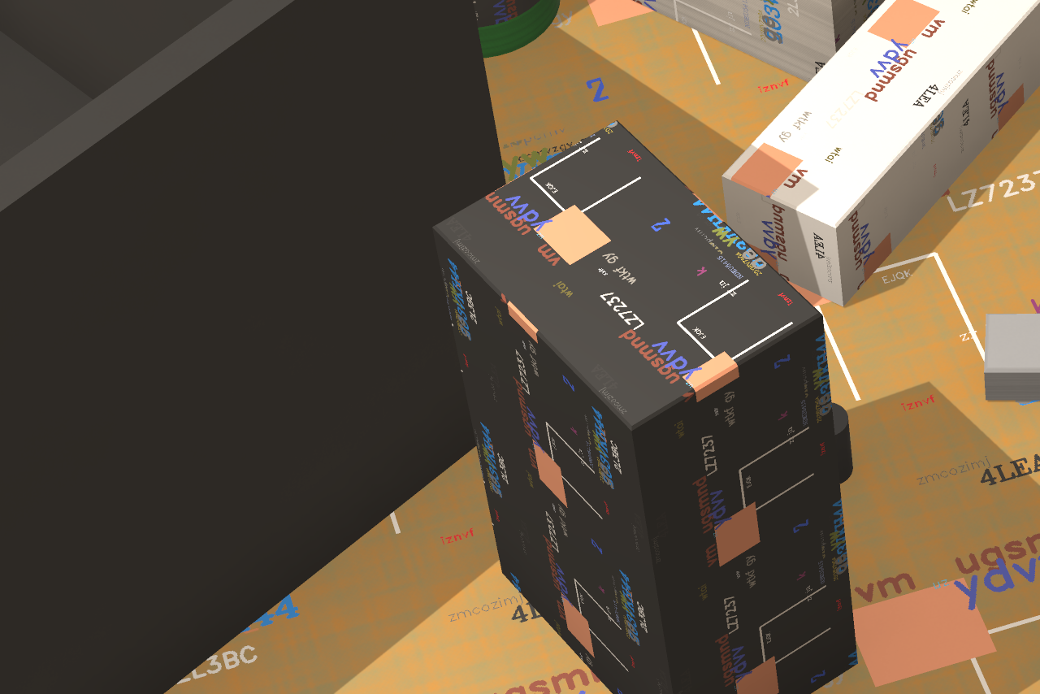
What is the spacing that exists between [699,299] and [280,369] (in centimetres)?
15.3

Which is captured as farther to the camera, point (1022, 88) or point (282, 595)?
point (1022, 88)

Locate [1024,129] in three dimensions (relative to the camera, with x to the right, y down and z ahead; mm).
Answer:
(169, -73, 1382)

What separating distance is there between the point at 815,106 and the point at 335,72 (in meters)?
0.228

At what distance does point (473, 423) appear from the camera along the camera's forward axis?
1228 millimetres

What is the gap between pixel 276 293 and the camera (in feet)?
3.957

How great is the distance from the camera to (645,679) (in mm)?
1210

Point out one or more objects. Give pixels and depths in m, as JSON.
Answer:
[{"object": "box", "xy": [651, 428], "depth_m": 1.111}]

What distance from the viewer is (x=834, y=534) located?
119.3 centimetres

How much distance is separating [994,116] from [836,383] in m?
0.119

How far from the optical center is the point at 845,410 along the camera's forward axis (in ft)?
4.194

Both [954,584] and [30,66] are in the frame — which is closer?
[954,584]

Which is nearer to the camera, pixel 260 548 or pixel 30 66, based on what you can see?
pixel 260 548

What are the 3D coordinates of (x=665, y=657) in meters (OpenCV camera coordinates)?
(0.042, 0.089, 1.182)

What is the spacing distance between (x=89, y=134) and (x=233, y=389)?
0.404 feet

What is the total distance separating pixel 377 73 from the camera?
1187 mm

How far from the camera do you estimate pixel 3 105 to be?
144.5 cm

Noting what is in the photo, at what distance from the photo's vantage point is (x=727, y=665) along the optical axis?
1202 mm
